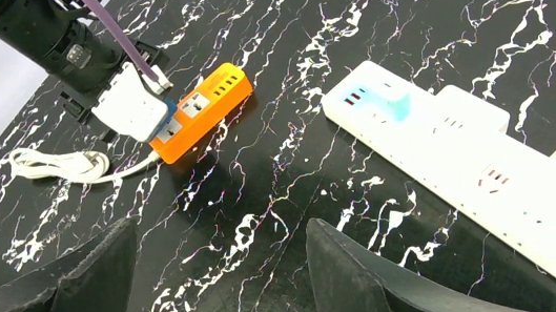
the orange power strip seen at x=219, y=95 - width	2 inches
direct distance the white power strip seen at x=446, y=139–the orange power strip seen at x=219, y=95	12 inches
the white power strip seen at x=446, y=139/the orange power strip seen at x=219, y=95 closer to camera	the white power strip
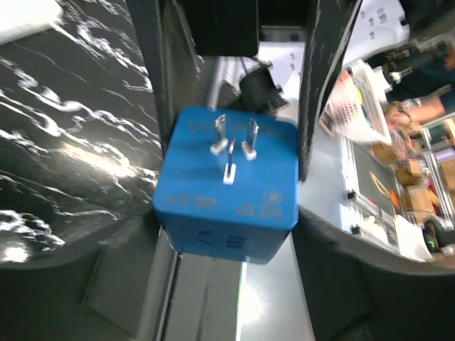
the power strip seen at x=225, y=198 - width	2 inches
